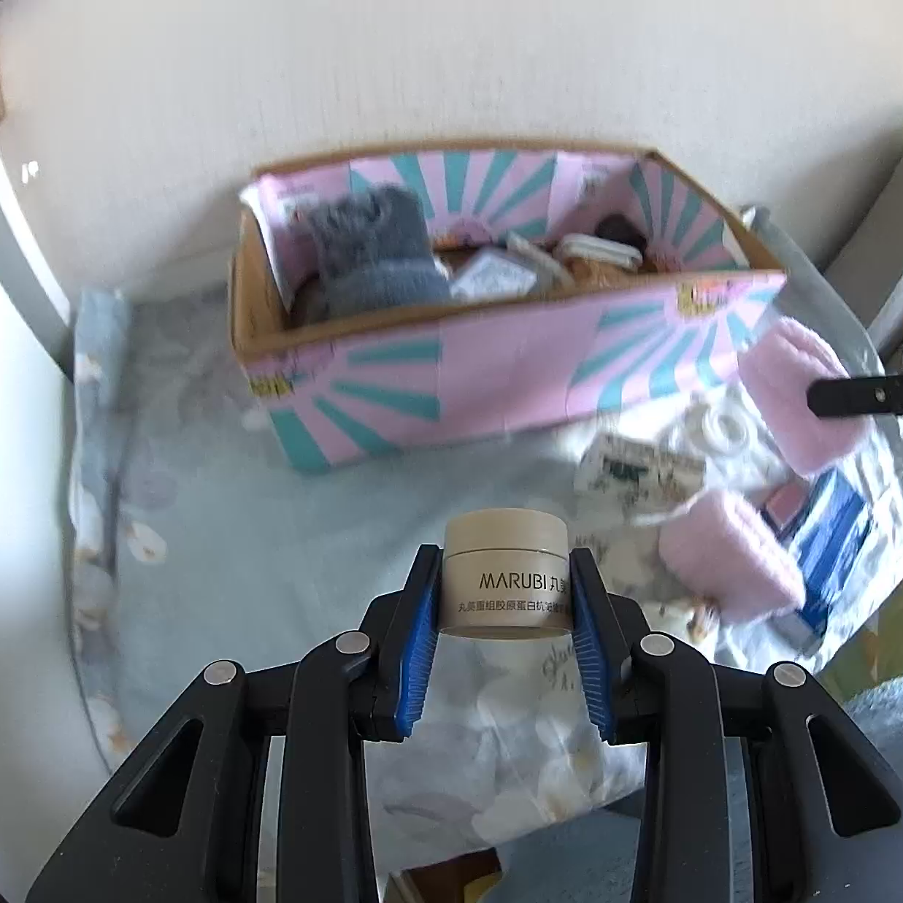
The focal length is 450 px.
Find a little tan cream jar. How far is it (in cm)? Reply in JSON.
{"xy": [507, 570], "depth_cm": 10.4}
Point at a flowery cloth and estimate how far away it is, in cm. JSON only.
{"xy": [228, 555], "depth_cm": 21.9}
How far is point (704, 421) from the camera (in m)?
0.315
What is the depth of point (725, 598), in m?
0.222
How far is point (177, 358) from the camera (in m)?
0.265
